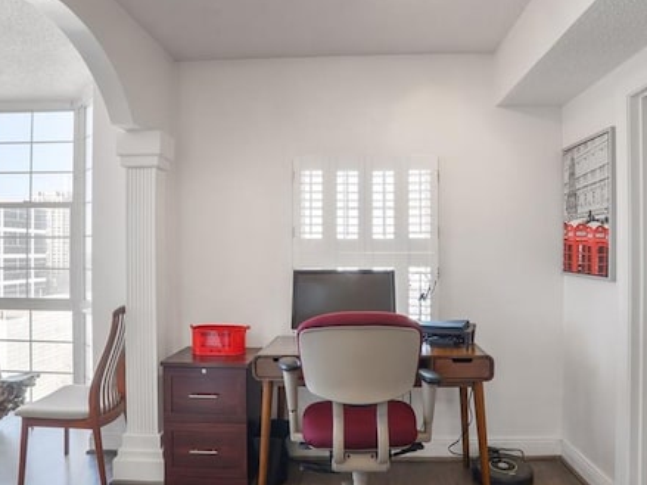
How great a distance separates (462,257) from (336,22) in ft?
5.41

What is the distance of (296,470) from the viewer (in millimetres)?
2923

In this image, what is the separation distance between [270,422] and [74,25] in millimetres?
2276

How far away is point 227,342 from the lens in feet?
9.62

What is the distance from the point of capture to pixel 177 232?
3.23 metres

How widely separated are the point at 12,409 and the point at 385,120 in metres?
3.62

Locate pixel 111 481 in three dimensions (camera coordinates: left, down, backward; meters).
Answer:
(1.25, 1.41, -2.86)

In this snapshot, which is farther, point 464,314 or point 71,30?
point 464,314

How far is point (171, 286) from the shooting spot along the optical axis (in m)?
3.15

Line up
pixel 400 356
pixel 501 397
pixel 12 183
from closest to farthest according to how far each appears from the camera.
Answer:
pixel 400 356, pixel 501 397, pixel 12 183

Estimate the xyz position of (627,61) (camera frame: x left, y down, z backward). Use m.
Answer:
(-1.53, -0.91, -2.29)

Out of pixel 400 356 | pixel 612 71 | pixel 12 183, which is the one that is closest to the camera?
pixel 400 356

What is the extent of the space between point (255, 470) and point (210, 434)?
1.20 feet

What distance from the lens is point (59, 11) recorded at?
2156mm

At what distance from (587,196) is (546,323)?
0.88 meters

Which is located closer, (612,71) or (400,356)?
(400,356)

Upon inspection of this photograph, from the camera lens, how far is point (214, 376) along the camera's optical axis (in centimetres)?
270

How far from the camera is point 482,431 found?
2.48 meters

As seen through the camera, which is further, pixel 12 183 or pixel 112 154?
pixel 12 183

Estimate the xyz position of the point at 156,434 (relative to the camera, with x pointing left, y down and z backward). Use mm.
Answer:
(1002, 1157, -2902)

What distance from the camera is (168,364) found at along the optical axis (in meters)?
2.72

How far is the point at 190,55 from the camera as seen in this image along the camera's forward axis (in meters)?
3.15

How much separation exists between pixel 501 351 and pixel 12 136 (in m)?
4.42
